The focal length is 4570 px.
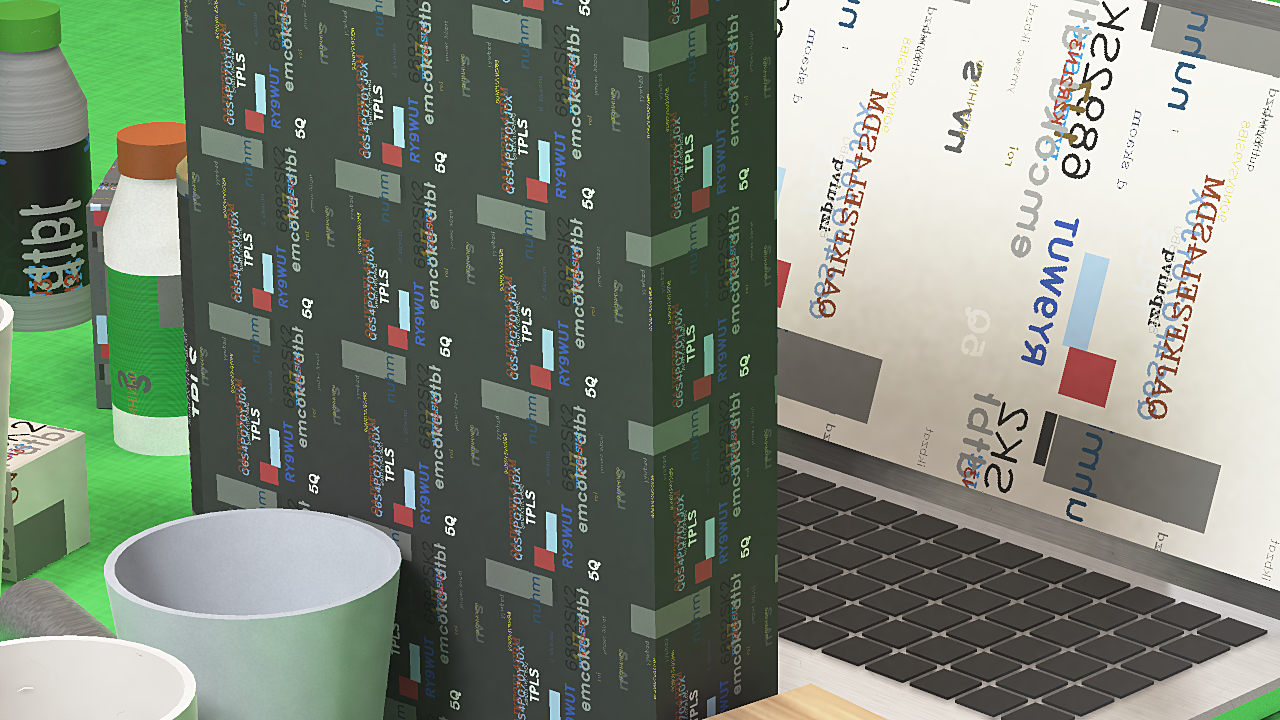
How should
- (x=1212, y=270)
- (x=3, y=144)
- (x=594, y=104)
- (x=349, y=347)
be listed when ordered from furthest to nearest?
(x=3, y=144)
(x=1212, y=270)
(x=349, y=347)
(x=594, y=104)

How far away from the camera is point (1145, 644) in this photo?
1459 millimetres

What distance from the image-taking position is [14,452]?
5.094 ft

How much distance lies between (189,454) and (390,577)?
302 millimetres

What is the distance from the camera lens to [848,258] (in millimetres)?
1615

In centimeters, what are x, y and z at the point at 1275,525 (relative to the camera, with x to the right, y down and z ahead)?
(20.6, 5.4, 148.1)

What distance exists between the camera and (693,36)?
1243mm

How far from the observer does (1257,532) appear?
1486 millimetres

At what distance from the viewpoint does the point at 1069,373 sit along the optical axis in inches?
60.79

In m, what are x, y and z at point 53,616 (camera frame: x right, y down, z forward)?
(-0.187, 0.082, 1.456)

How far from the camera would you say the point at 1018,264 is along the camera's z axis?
1.563 m

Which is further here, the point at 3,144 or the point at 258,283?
the point at 3,144

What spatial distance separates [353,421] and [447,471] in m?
0.038

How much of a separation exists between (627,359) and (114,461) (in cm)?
44.1

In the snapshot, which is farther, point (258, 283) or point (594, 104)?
point (258, 283)

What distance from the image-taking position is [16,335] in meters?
1.796

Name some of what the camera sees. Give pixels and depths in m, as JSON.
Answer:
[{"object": "laptop", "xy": [1030, 357], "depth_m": 1.556}]

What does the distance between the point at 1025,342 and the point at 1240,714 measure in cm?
18.9
